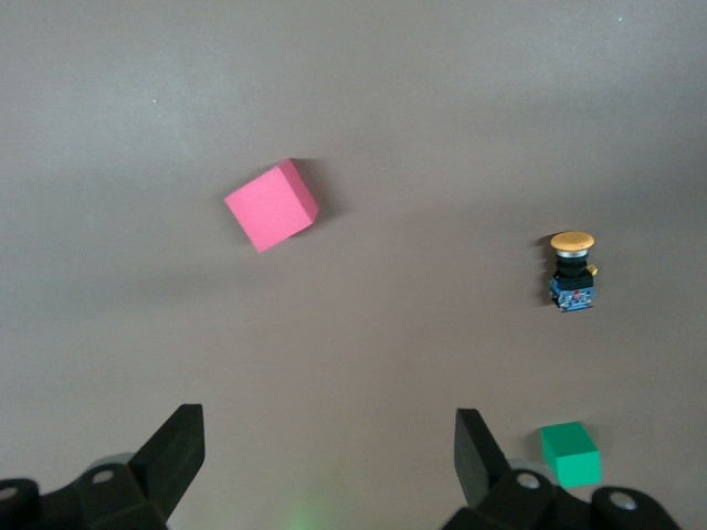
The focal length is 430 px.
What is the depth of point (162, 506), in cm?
12.6
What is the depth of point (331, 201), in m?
0.44
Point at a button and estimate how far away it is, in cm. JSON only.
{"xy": [571, 272], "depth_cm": 43.1}
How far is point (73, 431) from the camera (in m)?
0.56
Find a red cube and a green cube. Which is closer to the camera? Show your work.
Red cube: pixel (272, 205), depth ≈ 38.3 cm
Green cube: pixel (570, 454), depth ≈ 48.6 cm
Comparison: 38.3 < 48.6
Closer: red cube
